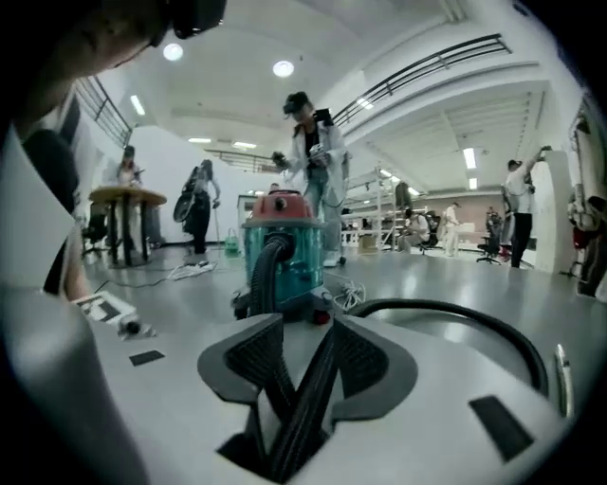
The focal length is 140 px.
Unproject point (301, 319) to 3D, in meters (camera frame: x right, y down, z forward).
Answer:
(-0.021, 0.256, 0.461)

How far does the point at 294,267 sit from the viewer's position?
44.7cm

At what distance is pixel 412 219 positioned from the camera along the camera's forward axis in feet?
8.784

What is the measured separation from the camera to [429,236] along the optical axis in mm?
2499

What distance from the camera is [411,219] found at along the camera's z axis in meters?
2.701

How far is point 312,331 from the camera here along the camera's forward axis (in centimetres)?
40.5

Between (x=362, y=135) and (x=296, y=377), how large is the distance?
373.4 cm

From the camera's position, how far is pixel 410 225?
8.897 ft

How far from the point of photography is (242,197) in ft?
5.278

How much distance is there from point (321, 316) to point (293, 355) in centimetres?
15.3

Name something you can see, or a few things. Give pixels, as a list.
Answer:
- vacuum cleaner [280, 256]
- smooth black tube [457, 309]
- white cord [351, 298]
- hose [309, 398]
- round table [119, 199]

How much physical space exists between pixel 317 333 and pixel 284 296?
15.3 cm

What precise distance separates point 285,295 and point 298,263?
10.7 centimetres

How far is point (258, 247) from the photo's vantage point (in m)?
0.438

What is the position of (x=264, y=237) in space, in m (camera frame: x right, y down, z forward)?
(-0.125, -0.024, 0.406)
